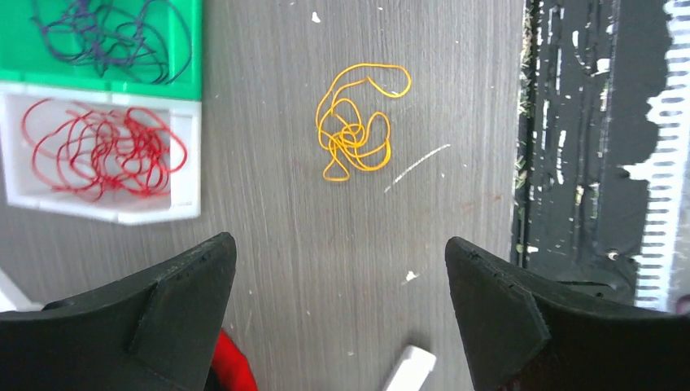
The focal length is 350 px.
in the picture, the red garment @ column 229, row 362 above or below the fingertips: Below.
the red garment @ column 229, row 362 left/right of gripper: Left.
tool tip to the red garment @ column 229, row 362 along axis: 1.5 in.
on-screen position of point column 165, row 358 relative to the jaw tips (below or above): Below.
